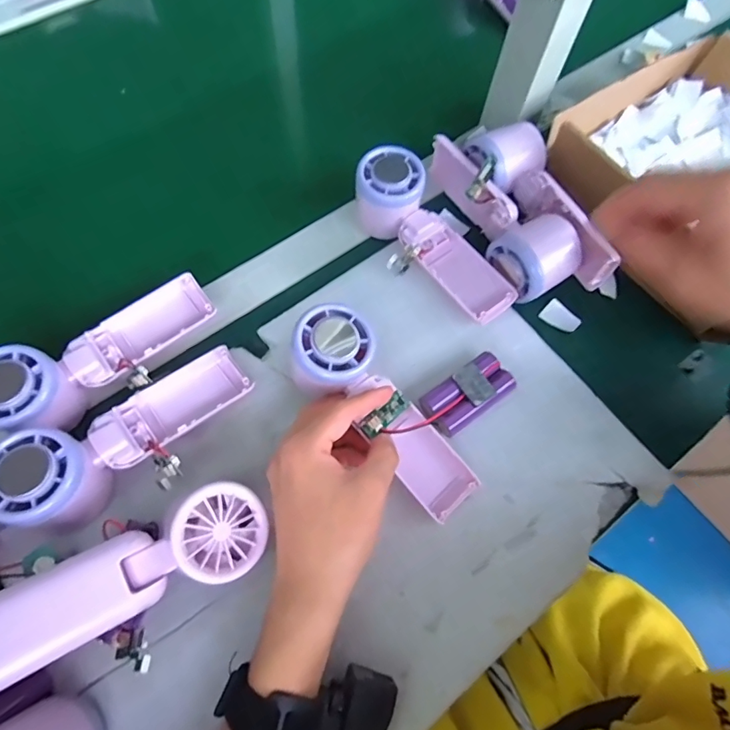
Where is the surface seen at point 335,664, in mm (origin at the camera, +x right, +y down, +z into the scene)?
(-18, 182, 289)

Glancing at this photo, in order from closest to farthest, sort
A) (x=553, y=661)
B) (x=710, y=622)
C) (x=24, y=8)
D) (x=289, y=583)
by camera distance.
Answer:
(x=289, y=583), (x=553, y=661), (x=24, y=8), (x=710, y=622)

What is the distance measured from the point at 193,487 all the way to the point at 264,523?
0.076m

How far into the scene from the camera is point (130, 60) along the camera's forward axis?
0.710 m

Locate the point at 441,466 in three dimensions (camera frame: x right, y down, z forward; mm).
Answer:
(54, 71, 334)

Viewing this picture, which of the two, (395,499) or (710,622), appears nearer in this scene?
(395,499)

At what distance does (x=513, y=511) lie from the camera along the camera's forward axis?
331mm

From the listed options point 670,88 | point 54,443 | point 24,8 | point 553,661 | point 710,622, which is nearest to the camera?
point 54,443

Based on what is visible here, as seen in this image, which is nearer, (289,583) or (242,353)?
(289,583)

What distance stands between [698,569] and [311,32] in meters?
1.300

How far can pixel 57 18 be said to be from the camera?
1.750 feet

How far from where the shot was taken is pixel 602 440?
35.4cm

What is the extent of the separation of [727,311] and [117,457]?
0.374 metres

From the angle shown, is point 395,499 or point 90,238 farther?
point 90,238

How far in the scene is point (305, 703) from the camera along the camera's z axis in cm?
23.9

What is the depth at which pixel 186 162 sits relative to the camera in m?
0.798

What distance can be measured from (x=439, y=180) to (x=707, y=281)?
0.816ft

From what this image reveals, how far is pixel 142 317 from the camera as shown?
36.4cm

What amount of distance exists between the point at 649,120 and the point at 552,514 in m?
0.381

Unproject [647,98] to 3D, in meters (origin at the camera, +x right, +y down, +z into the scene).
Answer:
(0.271, -0.256, 0.456)

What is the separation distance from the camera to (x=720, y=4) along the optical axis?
2.541 ft

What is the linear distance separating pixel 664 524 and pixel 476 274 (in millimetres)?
1000

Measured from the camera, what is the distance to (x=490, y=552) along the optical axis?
32.2cm
